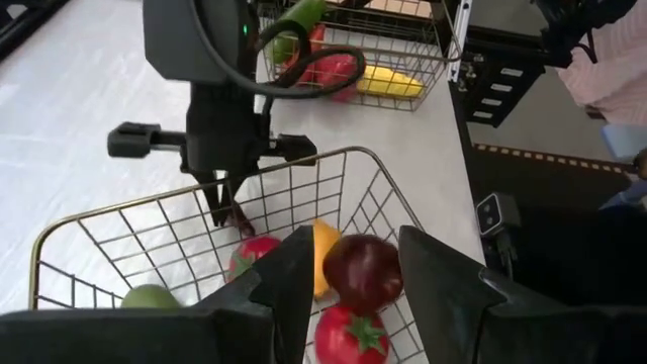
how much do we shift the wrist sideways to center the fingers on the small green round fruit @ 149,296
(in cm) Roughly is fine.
17 centimeters left or so.
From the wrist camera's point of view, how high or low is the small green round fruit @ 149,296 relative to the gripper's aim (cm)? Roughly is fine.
Jog 14 centimeters down.
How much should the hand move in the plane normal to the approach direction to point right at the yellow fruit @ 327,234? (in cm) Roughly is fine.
It's 1 centimeter left and 9 centimeters down.
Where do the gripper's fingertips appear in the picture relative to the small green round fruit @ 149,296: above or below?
The gripper's fingertips appear above the small green round fruit @ 149,296 in the picture.
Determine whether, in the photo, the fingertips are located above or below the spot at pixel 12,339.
In the photo, the fingertips are above the spot at pixel 12,339.
